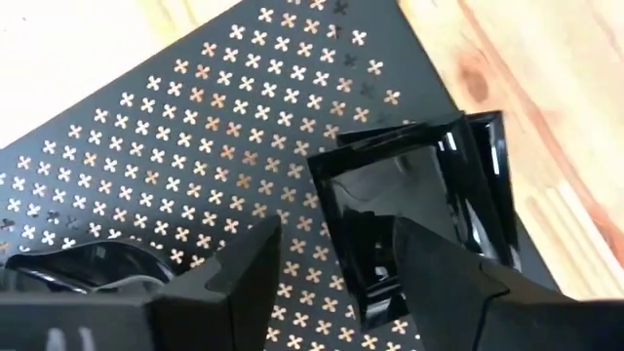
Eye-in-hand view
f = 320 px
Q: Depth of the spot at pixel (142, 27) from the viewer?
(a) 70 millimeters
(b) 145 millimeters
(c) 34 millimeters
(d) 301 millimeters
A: (d)
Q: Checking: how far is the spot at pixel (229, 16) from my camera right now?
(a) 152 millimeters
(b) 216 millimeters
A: (a)
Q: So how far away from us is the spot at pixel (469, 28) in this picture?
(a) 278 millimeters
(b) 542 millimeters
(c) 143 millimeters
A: (a)
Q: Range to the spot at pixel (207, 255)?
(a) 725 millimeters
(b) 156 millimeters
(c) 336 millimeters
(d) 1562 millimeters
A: (b)
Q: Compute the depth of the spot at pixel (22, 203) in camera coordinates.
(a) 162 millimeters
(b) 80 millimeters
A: (a)
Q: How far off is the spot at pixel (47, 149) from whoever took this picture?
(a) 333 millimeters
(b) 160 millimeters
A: (b)
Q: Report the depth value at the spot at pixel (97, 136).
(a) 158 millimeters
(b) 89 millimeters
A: (a)
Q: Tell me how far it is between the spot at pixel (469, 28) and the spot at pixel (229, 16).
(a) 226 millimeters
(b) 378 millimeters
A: (a)
